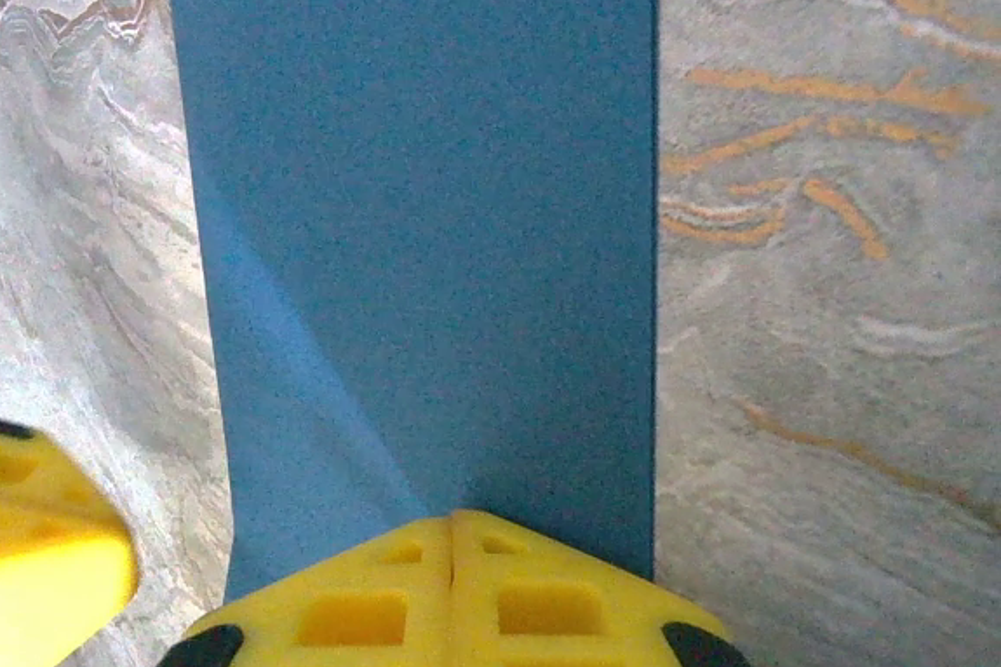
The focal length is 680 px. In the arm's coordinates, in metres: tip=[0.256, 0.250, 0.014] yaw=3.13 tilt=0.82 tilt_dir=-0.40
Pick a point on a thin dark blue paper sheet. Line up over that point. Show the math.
Thin dark blue paper sheet: at (418, 56)
Going straight down, the gripper lands at: (466, 544)
Error right in the image ≈ -0.005 m
Error up in the image ≈ 0.065 m
Image right, in the arm's axes = (cos(yaw), sin(yaw)) = (cos(3.13), sin(3.13)) = (-1.000, 0.012)
Image up, in the arm's axes = (-sin(yaw), cos(yaw)) = (-0.012, -1.000)
Move = error right × image right + error up × image up = -0.005 × (-1.000, 0.012) + 0.065 × (-0.012, -1.000) = (0.004, -0.065) m
Target = tip + move = (0.256, 0.250) + (0.004, -0.065) = (0.260, 0.185) m
Length of the move = √(0.004² + (-0.065)²) = 0.065 m
Lined up to begin with (within 0.02 m)? 0.065 ≥ 0.02, so no
